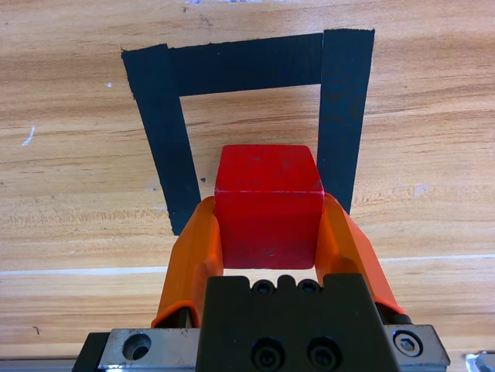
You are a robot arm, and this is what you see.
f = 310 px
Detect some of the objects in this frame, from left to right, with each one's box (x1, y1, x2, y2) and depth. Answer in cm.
black tape: [122, 45, 200, 235]; 13.1 cm
black tape: [169, 33, 323, 97]; 12.5 cm
black tape: [317, 29, 374, 213]; 12.3 cm

